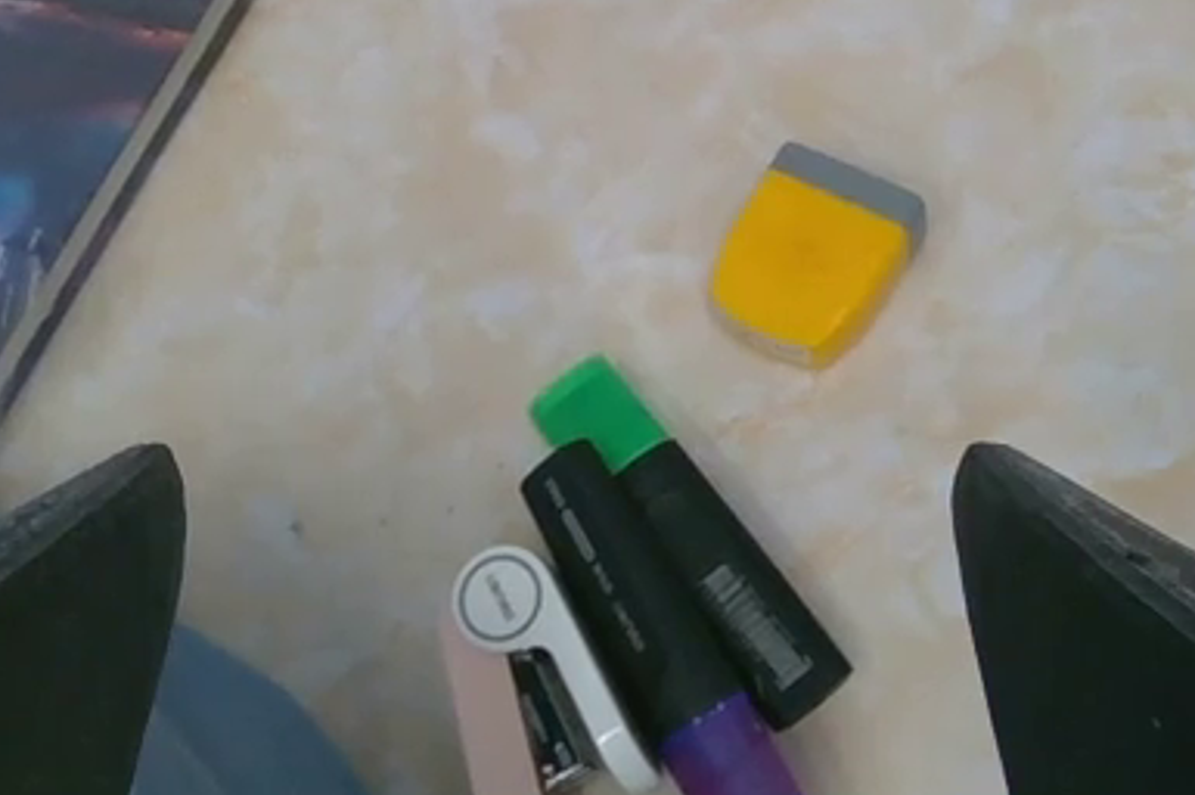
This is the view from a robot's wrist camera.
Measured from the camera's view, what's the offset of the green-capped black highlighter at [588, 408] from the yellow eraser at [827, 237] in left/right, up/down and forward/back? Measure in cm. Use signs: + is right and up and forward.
(-6.3, -4.5, 0.0)
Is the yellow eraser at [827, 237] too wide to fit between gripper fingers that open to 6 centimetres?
no
